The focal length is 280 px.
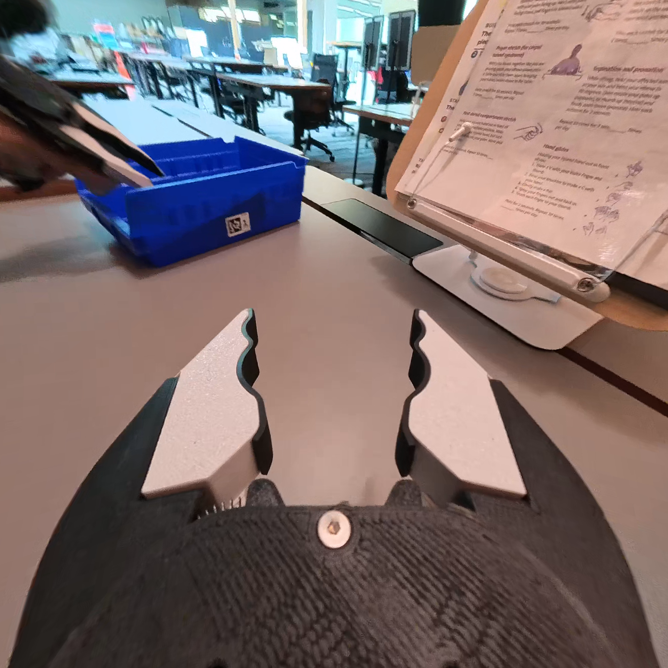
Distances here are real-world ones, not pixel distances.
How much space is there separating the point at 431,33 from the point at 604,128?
1.837m

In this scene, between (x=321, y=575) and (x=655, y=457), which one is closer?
(x=321, y=575)

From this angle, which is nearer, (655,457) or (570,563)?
(570,563)

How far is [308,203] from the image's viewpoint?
61.7cm

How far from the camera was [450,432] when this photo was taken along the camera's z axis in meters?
0.071

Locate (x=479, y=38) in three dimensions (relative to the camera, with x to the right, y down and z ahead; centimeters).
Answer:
(15.4, -31.1, 29.6)

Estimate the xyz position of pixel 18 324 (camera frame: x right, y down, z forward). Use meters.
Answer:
(-0.335, -0.010, 0.297)

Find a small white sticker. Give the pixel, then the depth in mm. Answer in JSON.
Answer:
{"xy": [237, 224], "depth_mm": 436}

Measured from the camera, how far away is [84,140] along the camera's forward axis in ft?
1.026

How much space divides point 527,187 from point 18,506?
0.467 meters

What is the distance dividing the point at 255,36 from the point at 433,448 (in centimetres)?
728.9

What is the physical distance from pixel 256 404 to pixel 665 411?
0.391 metres

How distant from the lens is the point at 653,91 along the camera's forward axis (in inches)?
8.36

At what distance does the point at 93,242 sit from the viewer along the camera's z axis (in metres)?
0.426

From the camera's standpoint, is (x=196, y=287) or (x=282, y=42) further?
(x=282, y=42)

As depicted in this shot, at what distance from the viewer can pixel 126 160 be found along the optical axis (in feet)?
1.253

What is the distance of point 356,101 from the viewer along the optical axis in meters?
4.547

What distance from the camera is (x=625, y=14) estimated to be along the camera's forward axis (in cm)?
22.3
